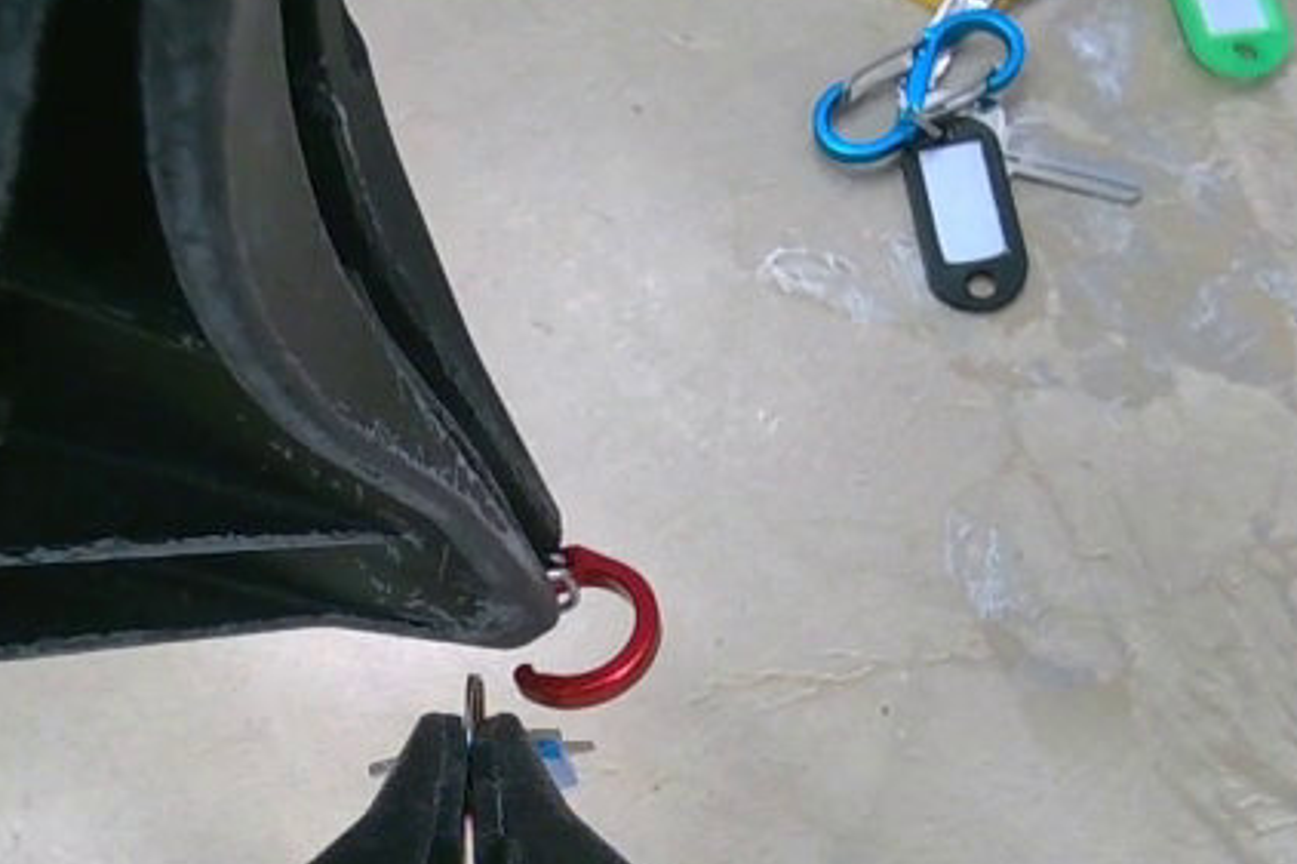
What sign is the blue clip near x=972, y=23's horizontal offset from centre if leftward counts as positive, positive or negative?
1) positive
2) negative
2
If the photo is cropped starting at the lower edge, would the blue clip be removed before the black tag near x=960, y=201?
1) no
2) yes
1
